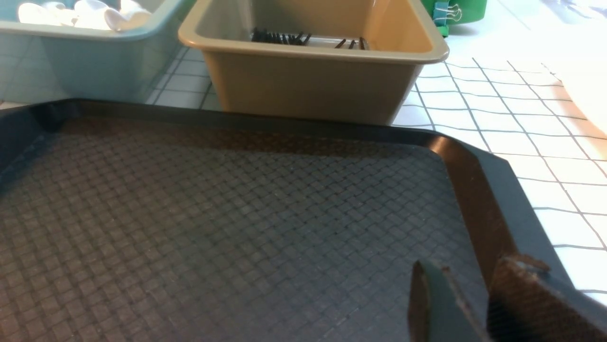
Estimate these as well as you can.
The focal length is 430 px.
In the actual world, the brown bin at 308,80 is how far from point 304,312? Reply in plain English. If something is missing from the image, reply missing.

A straight line from the brown bin at 308,80 to point 304,312 would be 20.8 cm long.

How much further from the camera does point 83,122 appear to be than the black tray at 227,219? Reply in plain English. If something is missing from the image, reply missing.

The extra depth of point 83,122 over the black tray at 227,219 is 8.8 cm.

